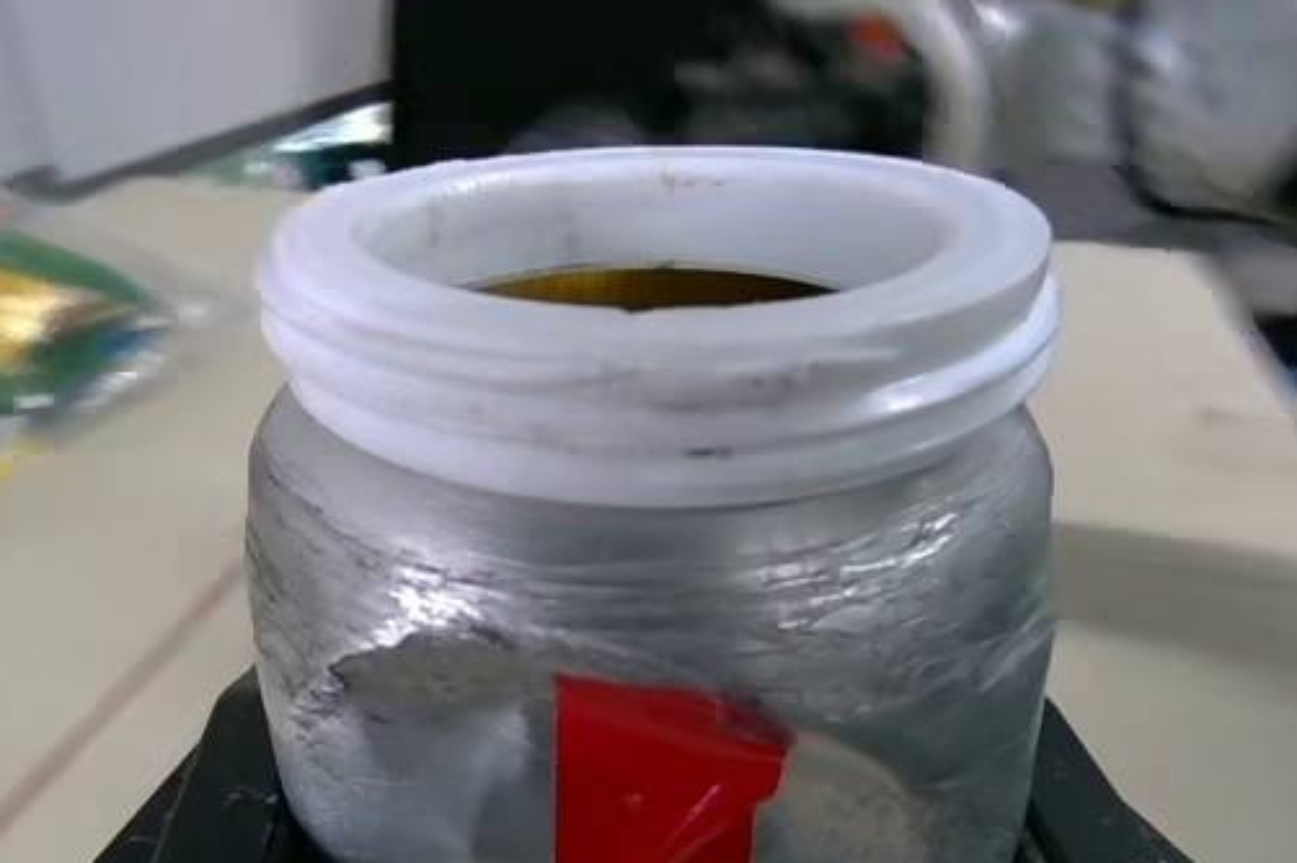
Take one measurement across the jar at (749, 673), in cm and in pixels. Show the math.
Physical size ≈ 4.7 cm
Opposite edges: (259, 673), (1045, 673)
Size in pixels = 1045 − 259 = 786 px
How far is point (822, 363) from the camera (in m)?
0.049
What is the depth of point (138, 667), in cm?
31.3
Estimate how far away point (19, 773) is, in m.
0.276
